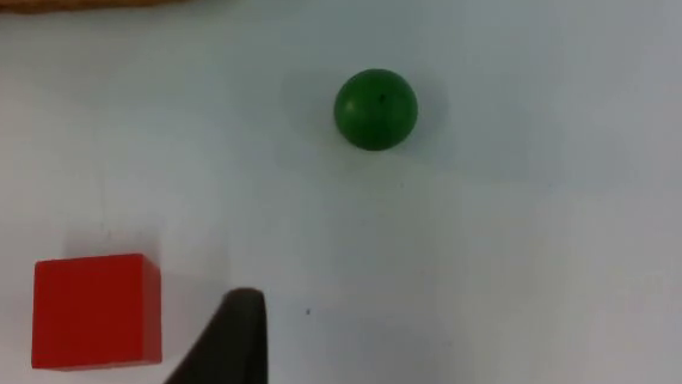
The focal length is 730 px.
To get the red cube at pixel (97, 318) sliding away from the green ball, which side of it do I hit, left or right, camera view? Right.
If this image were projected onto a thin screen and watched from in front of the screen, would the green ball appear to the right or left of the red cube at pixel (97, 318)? Right.
